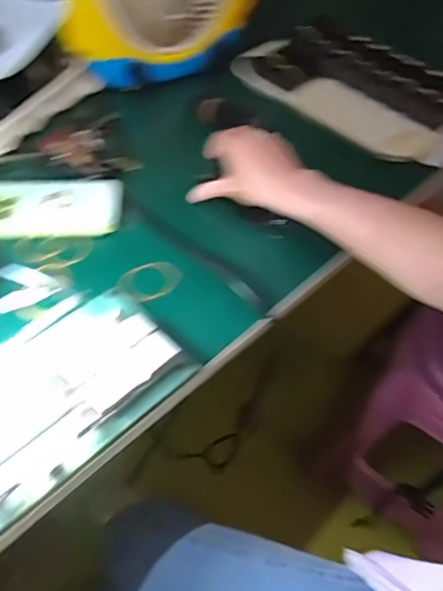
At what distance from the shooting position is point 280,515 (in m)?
1.024

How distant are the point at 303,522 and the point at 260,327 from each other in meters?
0.718

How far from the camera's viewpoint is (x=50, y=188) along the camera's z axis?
0.533 meters

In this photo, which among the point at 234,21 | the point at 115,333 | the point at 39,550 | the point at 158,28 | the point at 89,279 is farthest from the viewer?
the point at 39,550

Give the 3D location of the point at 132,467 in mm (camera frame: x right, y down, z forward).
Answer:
(-185, 358, 1009)

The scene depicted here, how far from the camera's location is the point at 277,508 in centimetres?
102.4

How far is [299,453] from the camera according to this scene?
1004 millimetres

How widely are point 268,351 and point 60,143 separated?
1.816 ft

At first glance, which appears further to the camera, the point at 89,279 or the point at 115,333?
the point at 89,279

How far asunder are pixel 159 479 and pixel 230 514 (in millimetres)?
166

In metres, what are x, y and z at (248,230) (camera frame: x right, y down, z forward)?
(0.030, -0.072, 0.541)

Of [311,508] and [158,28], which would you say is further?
[311,508]

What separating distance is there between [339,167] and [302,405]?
0.496m

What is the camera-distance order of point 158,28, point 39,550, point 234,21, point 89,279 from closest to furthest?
point 89,279 < point 158,28 < point 234,21 < point 39,550

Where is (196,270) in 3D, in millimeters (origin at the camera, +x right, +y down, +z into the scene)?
(-26, -26, 507)

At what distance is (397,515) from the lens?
37.08 inches

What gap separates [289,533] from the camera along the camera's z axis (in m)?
1.018

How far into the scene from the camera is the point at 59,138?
0.597 m

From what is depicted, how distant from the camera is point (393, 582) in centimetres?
43.5

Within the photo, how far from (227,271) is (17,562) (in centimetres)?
77.8

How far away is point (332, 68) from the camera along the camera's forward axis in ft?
2.381

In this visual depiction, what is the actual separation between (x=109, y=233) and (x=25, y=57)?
0.769ft

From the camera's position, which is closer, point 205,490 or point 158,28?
point 158,28
